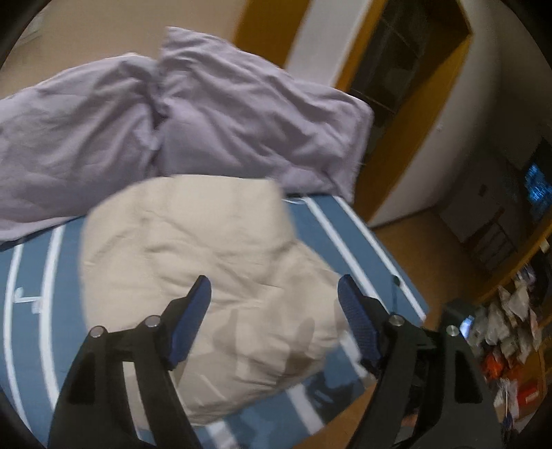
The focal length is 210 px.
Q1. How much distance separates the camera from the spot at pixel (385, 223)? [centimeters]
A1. 218.0 cm.

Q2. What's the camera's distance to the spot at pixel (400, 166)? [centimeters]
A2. 130.4 cm.

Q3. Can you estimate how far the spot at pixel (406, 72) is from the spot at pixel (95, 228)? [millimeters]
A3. 1703 mm.

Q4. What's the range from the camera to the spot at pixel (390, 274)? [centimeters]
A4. 49.5 cm.

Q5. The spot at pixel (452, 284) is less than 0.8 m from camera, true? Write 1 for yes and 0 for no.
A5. 0

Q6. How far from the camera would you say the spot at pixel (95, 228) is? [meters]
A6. 0.189 m.

